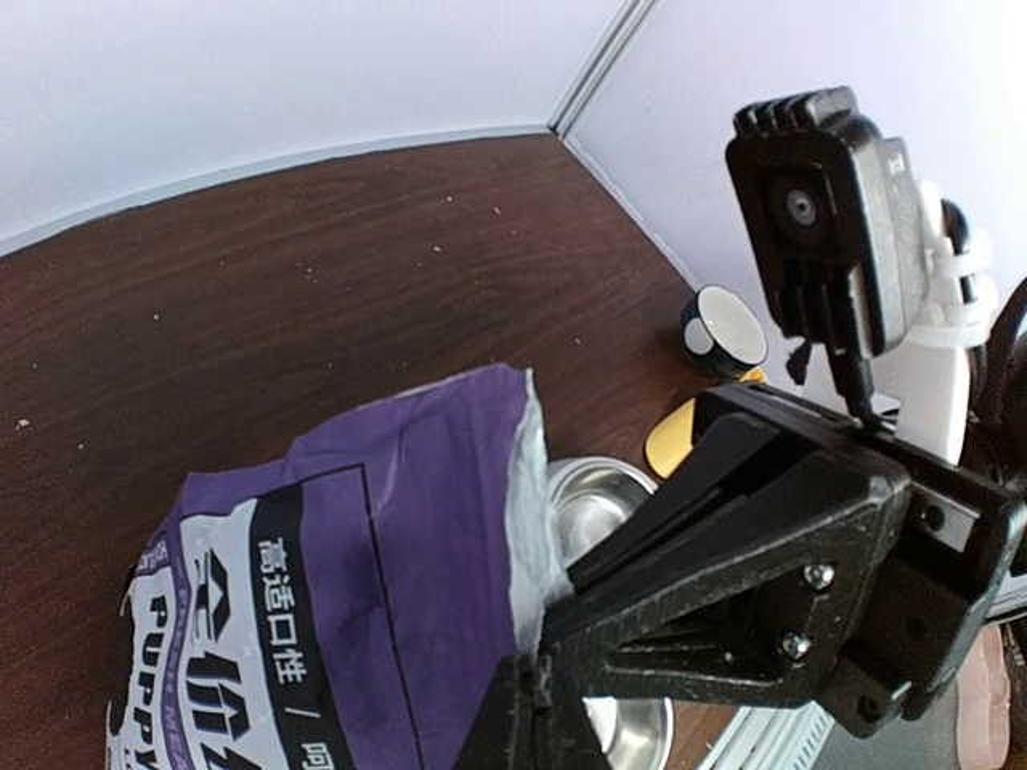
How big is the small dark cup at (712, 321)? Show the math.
True size ≈ 10.3 cm
Edges: (694, 295), (746, 371)
Apparent size = √((746 − 694)² + (371 − 295)²) = 92 px
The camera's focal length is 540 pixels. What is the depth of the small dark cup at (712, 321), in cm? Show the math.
Distance from the camera = focal length × true size / apparent size = 540 × 10.3 / 92 = 60.5 cm
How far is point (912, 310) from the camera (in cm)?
9.0
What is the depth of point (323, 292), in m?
0.447
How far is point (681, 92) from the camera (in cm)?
64.9
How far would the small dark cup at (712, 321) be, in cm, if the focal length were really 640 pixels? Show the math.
Distance from the camera = focal length × true size / apparent size = 640 × 10.3 / 92 = 71.7 cm
